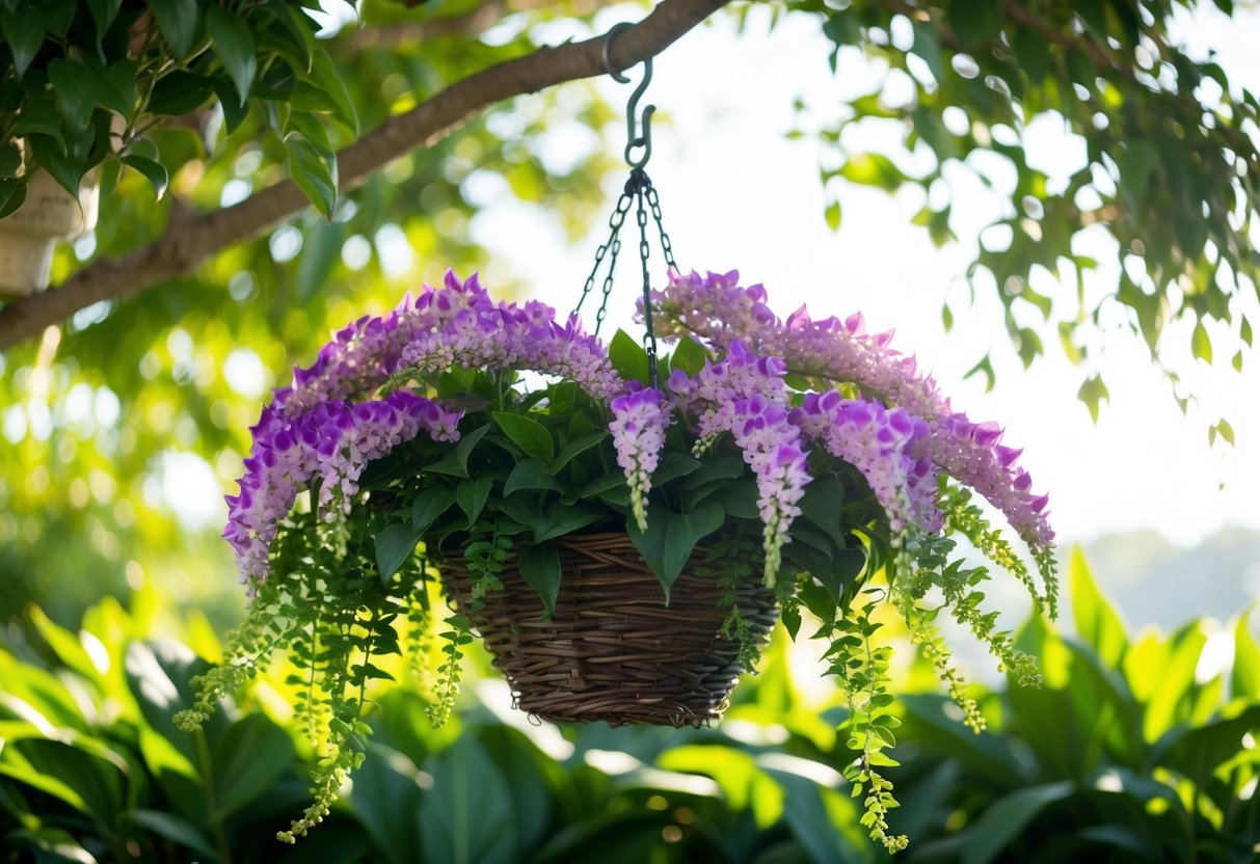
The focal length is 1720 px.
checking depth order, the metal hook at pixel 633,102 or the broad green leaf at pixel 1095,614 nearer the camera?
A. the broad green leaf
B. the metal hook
B.
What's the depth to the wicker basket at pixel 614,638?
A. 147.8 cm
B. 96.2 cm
A.
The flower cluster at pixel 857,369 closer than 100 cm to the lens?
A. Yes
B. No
B.
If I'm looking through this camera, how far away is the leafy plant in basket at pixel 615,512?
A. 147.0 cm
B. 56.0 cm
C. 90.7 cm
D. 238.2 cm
A.
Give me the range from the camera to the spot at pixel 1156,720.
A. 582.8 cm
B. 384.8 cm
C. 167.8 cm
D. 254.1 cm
D.
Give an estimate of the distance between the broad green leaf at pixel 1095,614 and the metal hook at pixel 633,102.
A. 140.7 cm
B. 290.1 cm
A.
